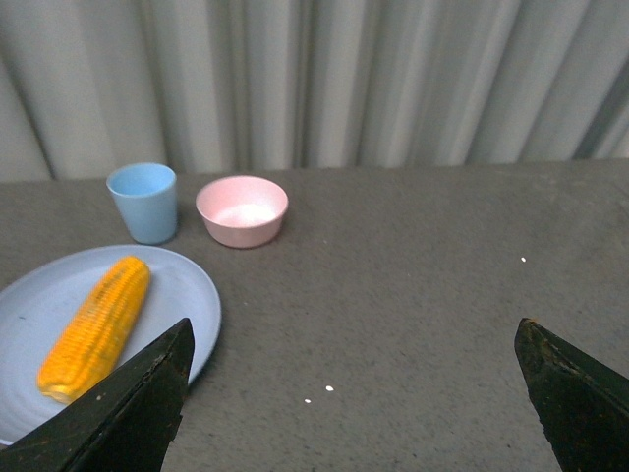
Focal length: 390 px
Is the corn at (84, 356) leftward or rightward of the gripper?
left

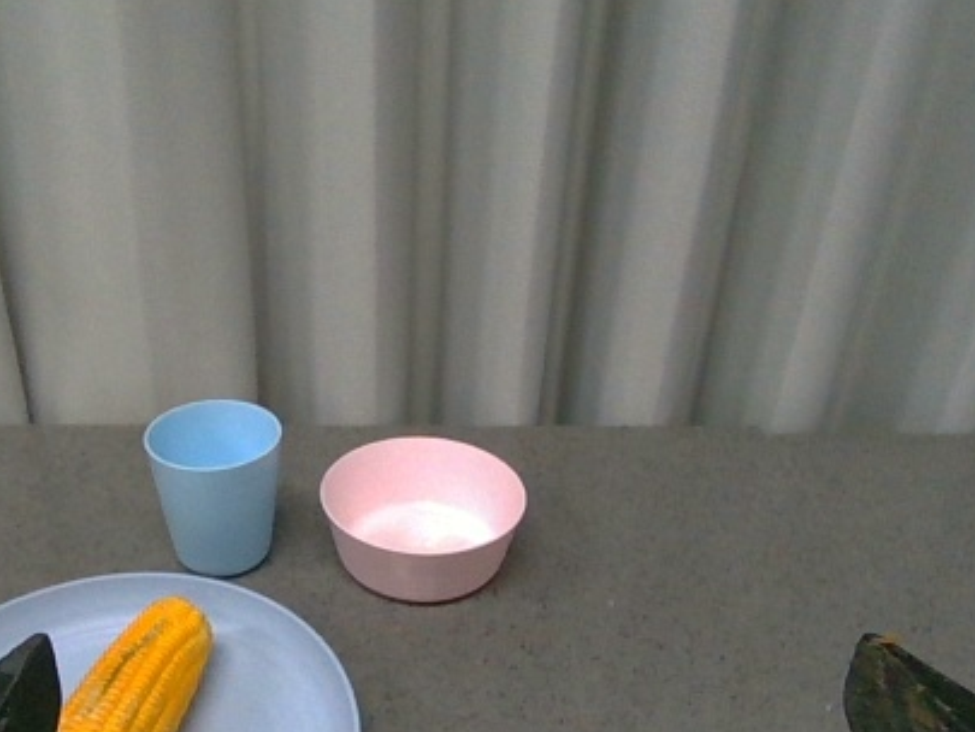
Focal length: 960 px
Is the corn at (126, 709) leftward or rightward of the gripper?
left

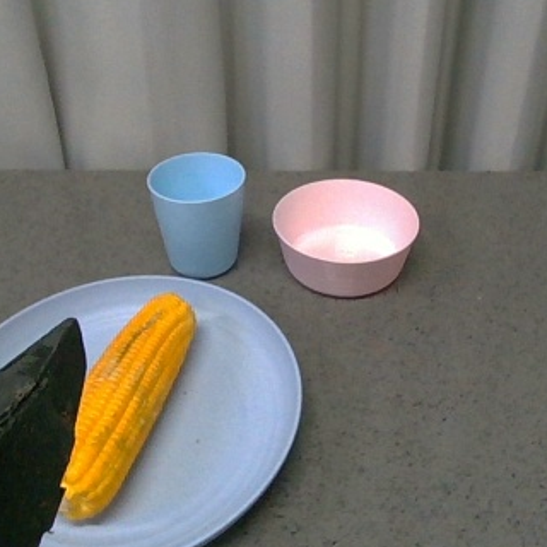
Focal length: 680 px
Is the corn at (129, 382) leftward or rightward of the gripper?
left

